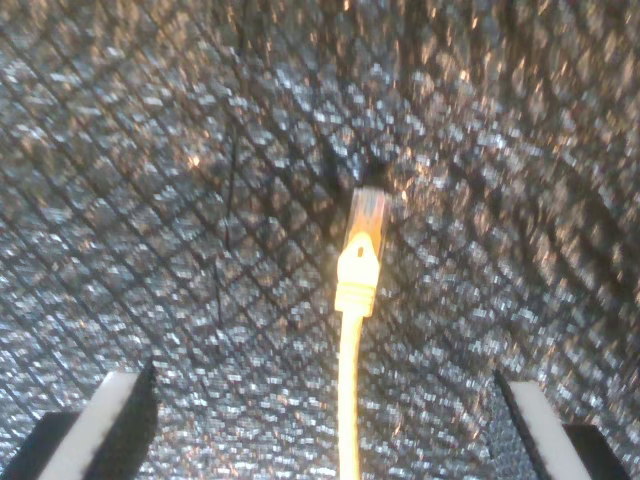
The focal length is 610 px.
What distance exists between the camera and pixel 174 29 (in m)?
0.17

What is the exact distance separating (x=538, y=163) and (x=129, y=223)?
0.12 meters

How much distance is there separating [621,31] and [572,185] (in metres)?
0.05

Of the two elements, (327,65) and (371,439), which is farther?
(371,439)

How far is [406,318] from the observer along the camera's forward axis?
0.19 meters

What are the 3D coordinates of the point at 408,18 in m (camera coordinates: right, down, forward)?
(0.023, -0.063, 0.175)

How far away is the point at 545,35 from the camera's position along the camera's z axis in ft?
0.58

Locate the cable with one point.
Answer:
(354, 300)

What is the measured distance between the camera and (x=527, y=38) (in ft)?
0.58

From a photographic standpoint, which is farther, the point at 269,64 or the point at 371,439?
the point at 371,439

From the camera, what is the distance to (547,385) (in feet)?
0.65

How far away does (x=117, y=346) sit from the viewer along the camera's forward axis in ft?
0.62

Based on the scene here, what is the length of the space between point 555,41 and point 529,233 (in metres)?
0.06

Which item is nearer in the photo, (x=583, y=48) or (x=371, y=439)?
(x=583, y=48)

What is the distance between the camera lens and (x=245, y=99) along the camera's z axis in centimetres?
17.7

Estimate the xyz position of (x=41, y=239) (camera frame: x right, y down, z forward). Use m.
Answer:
(-0.084, 0.000, 0.181)

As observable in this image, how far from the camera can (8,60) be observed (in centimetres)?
17.1

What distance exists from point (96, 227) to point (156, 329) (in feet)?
0.12
